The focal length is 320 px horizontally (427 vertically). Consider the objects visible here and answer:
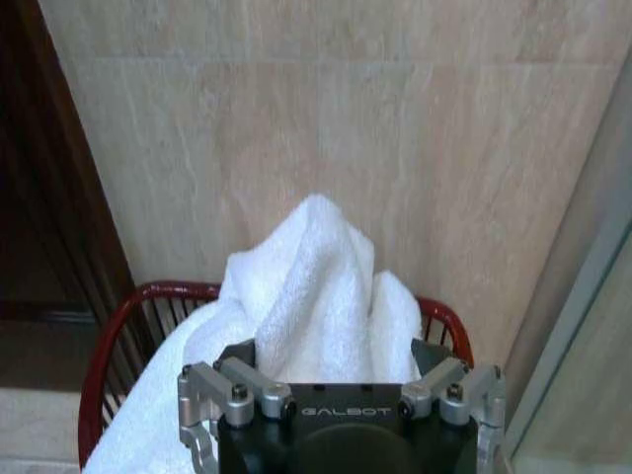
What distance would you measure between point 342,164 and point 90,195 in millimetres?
272

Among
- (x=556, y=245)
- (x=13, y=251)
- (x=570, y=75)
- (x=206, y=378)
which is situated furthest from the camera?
(x=13, y=251)

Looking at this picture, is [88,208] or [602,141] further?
[88,208]

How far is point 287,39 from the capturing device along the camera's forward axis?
275 mm

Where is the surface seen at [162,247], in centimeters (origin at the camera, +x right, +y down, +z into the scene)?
(-19.3, 0.4, 39.0)

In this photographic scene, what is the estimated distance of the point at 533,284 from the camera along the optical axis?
36.2cm

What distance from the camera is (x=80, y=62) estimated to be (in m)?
0.296

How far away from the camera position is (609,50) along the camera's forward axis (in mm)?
261

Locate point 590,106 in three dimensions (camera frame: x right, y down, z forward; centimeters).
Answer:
(23.9, -9.1, 27.9)

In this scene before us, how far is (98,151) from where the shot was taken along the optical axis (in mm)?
336

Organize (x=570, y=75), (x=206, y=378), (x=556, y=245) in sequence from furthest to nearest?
(x=556, y=245), (x=570, y=75), (x=206, y=378)

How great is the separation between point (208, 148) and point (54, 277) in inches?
18.16

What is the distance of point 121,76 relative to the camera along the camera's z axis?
0.299 metres

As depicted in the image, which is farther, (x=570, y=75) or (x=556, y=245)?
(x=556, y=245)

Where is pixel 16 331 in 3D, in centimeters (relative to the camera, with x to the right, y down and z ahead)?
(-62.1, 13.5, 64.6)

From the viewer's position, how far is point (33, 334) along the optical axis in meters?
0.642

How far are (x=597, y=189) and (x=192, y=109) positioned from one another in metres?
0.377

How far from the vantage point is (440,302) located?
389 mm

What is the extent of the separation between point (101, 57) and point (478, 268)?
0.420 m

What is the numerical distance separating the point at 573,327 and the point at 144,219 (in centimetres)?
47.5

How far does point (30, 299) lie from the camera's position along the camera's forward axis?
23.82 inches

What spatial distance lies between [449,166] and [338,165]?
11.1cm

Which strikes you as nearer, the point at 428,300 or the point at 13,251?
the point at 428,300
